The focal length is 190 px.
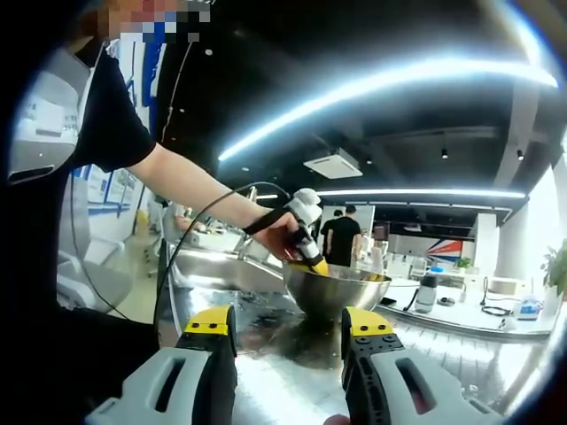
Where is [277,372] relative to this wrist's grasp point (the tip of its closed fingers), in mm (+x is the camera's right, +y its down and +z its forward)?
(-23, 99, 9)

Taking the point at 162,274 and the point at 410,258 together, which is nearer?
the point at 162,274

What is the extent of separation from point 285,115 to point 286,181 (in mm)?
2899

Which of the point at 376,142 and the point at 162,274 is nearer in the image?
the point at 162,274

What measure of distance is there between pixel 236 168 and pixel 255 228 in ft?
16.150

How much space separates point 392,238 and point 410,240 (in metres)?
0.595

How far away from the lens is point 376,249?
2427mm

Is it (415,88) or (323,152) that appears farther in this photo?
(323,152)

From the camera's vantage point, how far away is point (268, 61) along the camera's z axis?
166.2 centimetres

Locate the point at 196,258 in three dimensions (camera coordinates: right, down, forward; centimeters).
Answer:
(-35.6, 16.2, 64.3)

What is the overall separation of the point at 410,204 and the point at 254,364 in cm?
550.4

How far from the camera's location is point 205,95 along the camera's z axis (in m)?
2.335

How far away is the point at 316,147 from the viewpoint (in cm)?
332.2

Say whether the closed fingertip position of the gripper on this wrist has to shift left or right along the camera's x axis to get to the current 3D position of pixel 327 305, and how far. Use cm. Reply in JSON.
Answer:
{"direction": "right", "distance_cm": 4.4}

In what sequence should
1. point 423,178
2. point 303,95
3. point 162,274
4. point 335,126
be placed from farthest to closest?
point 423,178, point 335,126, point 303,95, point 162,274

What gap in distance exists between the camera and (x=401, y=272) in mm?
4587

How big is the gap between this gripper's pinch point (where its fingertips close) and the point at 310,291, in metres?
0.141

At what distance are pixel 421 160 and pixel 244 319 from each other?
367.1cm

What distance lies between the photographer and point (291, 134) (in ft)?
10.126

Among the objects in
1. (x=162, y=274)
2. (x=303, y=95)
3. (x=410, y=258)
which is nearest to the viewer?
(x=162, y=274)

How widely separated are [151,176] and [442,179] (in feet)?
14.529

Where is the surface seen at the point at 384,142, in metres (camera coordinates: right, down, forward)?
(1.552, -1.209, 2.630)

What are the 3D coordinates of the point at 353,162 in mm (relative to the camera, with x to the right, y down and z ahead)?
(1255, -1037, 3399)

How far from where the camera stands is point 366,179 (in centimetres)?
402.2

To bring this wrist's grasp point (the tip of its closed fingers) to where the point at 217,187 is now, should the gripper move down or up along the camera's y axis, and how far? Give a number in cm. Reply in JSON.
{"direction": "up", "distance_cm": 11.2}

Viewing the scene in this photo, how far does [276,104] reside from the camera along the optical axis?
2434mm

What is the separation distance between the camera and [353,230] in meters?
3.064
